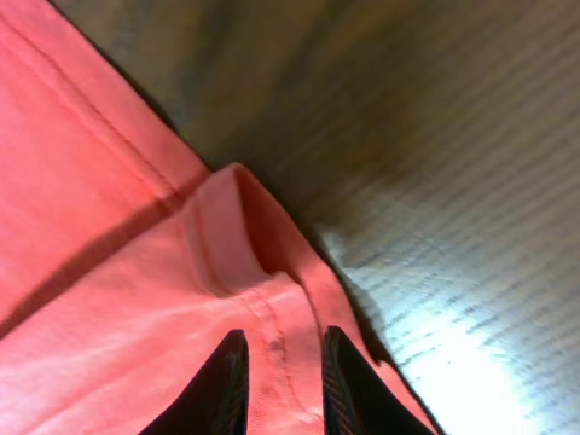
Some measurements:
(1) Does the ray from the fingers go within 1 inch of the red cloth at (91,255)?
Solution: no
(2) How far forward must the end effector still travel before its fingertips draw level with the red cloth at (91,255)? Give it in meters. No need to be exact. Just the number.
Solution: 0.04
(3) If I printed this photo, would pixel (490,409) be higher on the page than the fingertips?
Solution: no
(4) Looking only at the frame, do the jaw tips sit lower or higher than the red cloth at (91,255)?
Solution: lower
